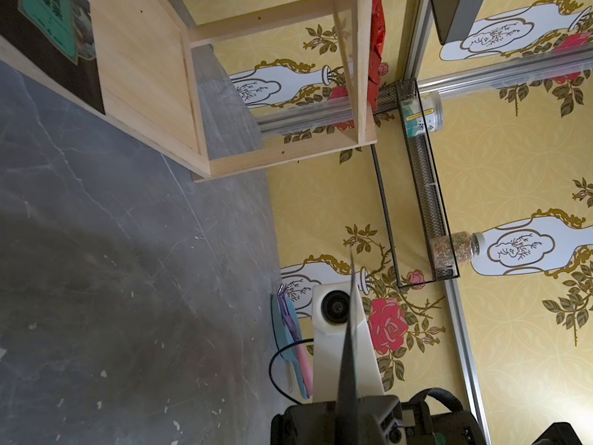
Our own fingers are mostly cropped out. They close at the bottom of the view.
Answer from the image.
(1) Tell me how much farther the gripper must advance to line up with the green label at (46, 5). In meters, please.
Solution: 0.159 meters
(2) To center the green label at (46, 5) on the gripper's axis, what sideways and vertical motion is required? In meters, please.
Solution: left 0.170 meters, up 0.126 meters
